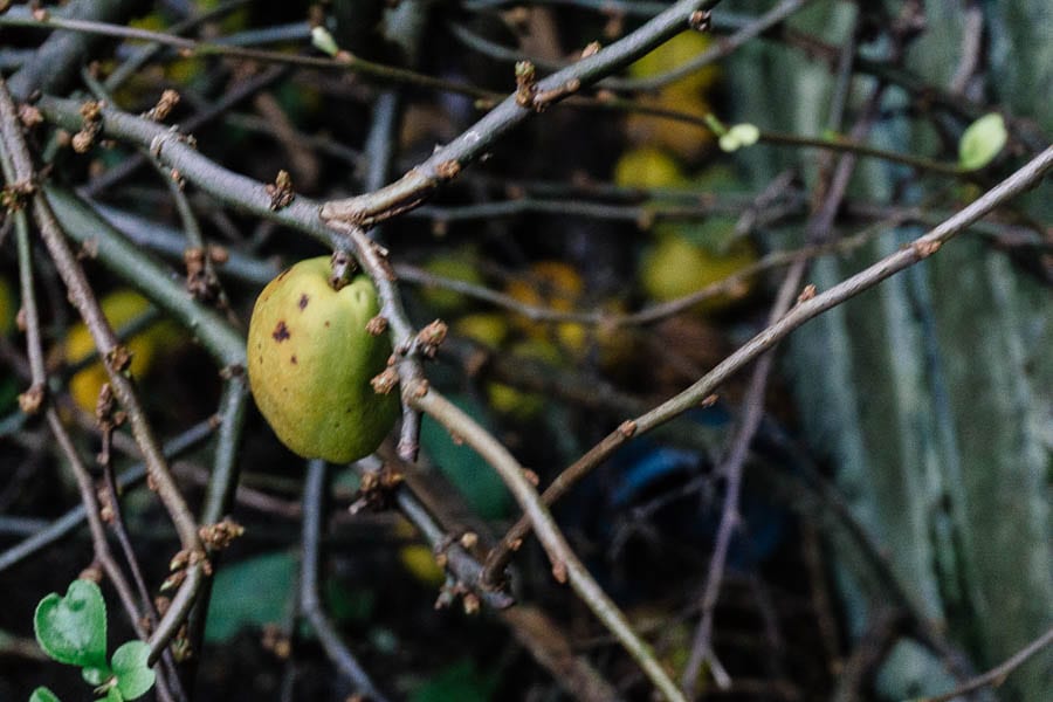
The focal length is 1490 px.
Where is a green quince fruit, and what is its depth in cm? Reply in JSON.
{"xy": [321, 364], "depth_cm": 39.3}
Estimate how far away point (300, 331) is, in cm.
39.1
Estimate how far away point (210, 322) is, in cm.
44.8
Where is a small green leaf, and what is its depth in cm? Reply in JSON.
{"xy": [74, 625], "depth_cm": 39.1}
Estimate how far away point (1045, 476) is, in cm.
54.6
